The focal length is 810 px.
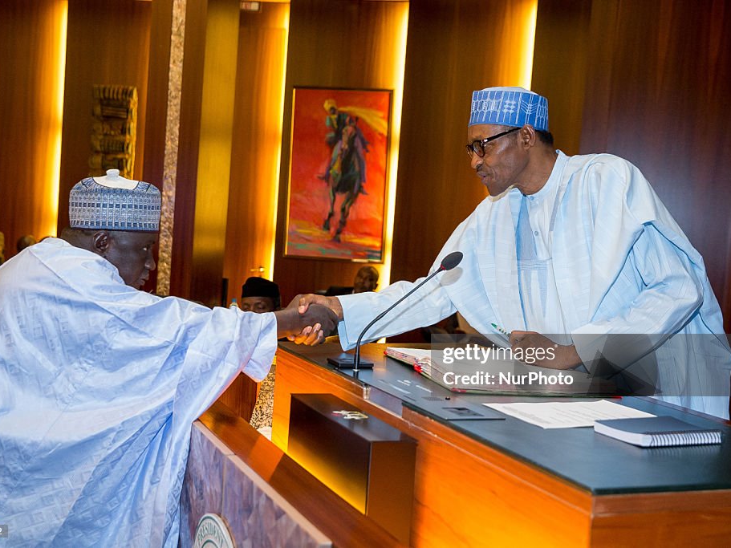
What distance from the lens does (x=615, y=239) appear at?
2.57 m

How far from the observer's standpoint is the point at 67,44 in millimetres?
10183

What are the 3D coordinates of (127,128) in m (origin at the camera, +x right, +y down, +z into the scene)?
(-2.81, -1.72, 9.56)

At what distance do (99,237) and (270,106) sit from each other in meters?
7.69

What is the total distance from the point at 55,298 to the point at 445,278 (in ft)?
4.99

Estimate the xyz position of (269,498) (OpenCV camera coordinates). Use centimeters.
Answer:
(-18, 43, 155)

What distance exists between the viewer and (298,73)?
971cm

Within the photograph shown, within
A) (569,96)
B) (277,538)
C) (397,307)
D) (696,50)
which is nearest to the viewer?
(277,538)

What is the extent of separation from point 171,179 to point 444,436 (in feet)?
19.1

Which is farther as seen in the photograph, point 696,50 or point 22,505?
point 696,50

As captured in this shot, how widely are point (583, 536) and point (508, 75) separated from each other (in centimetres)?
813

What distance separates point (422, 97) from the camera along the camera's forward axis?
9.23m

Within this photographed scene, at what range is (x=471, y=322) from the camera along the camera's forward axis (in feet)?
10.3

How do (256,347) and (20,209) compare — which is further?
(20,209)

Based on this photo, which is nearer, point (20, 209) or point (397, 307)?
point (397, 307)

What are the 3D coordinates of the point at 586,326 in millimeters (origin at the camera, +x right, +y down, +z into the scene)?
(649, 155, 2393)

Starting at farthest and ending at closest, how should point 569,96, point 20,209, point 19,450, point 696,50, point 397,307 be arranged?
point 20,209
point 569,96
point 696,50
point 397,307
point 19,450

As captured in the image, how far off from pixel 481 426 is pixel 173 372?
96cm

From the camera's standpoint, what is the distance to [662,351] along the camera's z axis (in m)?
2.65

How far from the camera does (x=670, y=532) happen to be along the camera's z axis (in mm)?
1376

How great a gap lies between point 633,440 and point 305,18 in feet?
29.1

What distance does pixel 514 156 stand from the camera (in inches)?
116

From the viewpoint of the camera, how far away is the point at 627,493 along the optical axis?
1324 mm
